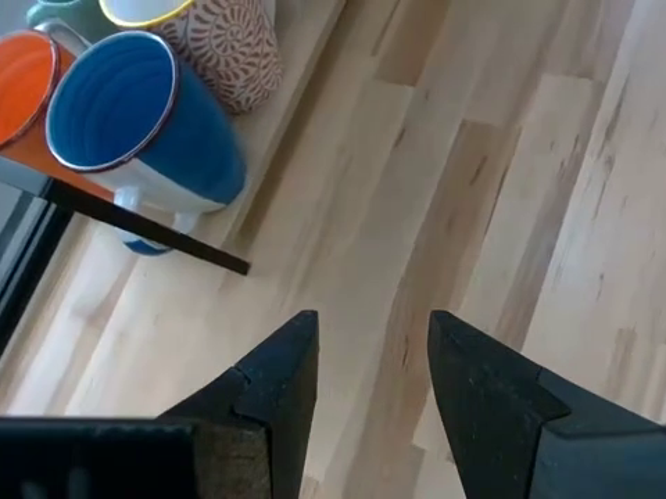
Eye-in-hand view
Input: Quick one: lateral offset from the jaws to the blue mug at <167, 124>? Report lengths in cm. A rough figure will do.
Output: 10 cm to the left
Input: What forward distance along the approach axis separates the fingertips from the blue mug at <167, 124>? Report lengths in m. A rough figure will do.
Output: 0.14 m
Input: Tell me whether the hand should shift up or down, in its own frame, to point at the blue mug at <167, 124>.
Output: up
